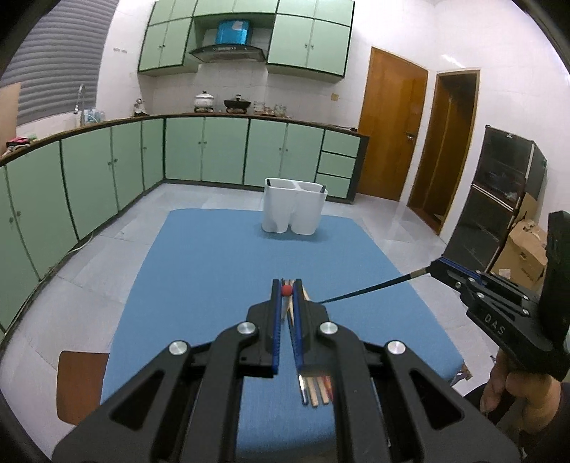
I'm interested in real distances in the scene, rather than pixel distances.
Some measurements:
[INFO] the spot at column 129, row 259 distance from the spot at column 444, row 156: 364 cm
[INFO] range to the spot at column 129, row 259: 106 cm
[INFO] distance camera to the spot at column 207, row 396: 4 cm
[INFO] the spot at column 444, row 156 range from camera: 235 cm
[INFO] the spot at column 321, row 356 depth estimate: 6 cm
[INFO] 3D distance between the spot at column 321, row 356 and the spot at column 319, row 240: 50 cm
